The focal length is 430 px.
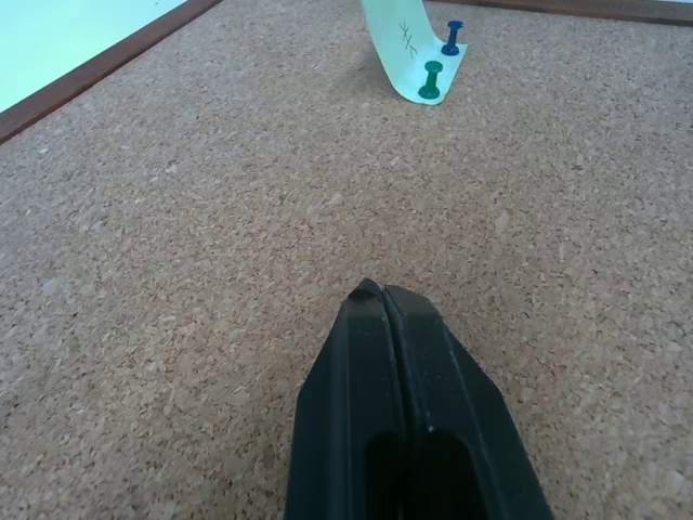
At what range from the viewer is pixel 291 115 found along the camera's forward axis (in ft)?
0.542

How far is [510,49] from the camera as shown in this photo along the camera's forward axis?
0.602 ft

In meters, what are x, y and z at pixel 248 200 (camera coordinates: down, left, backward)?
(-0.020, 0.032, -0.137)

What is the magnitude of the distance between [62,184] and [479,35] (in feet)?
0.612

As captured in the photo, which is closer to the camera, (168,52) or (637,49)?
(637,49)

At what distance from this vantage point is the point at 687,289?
104 millimetres

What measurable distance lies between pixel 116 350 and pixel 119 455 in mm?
27

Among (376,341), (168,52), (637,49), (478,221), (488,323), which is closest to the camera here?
(376,341)

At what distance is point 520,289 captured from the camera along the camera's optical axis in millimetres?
108

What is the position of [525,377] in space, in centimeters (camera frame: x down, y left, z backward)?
(2.6, -3.9, -9.4)

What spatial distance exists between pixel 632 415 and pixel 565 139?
0.094m

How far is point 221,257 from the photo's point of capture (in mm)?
123

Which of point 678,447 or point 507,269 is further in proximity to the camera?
point 507,269

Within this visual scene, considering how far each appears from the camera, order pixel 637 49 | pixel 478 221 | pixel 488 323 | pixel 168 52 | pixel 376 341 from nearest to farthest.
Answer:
pixel 376 341, pixel 488 323, pixel 478 221, pixel 637 49, pixel 168 52

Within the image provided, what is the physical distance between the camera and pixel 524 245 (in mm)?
116

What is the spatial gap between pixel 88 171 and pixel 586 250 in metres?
0.169

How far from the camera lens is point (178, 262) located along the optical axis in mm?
123

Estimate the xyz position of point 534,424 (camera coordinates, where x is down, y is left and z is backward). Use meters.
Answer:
(0.034, -0.039, -0.088)

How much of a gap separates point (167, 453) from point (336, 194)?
0.085 metres

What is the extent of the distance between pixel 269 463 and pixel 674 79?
19.3 cm

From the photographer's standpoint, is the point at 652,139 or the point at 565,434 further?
the point at 652,139

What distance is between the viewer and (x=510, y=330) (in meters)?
0.101

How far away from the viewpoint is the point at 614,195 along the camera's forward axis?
125 mm
